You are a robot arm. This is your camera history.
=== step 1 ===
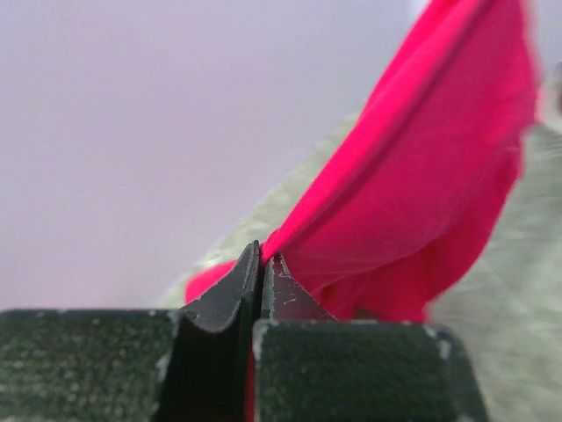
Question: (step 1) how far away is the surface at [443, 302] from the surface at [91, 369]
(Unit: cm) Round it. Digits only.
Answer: 52

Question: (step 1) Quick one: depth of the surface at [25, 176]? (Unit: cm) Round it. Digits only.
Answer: 43

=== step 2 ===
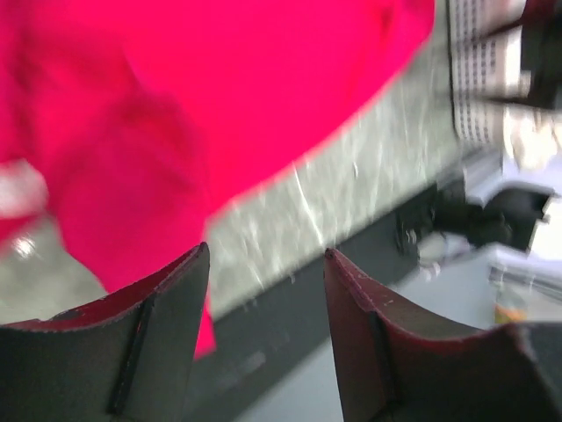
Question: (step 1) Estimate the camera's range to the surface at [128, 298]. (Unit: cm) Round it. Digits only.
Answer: 62

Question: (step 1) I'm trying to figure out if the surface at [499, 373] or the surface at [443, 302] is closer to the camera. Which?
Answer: surface at [499, 373]

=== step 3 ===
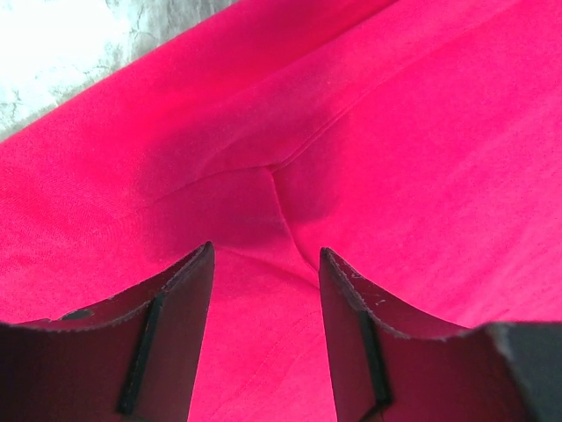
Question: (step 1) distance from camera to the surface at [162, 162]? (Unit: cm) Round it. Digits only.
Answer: 54

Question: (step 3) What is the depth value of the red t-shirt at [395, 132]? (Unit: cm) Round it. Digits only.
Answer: 17

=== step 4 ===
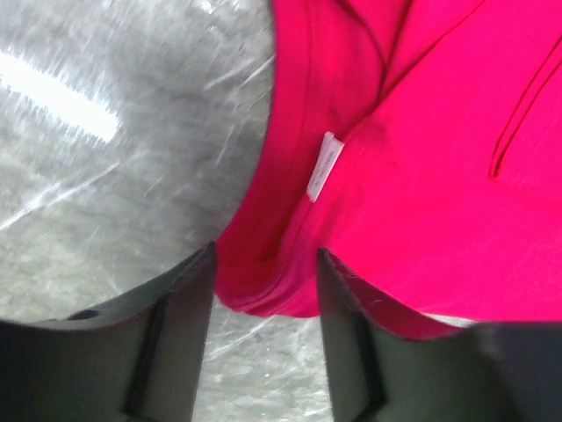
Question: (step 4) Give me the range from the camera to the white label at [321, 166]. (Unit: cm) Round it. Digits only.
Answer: 16

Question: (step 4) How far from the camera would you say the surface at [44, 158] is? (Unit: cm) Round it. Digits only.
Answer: 14

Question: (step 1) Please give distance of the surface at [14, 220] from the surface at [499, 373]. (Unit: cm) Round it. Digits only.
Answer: 64

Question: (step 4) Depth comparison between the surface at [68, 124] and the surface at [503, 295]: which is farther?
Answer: surface at [503, 295]

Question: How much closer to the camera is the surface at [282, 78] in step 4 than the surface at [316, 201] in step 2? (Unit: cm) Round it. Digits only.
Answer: 23

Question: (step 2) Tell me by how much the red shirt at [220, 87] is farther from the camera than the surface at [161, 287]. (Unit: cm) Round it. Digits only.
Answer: 18

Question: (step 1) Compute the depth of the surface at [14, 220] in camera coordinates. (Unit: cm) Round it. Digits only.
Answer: 44

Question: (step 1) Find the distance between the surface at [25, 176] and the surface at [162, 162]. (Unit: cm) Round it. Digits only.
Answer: 18

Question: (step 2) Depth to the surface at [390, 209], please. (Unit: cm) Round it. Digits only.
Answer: 47

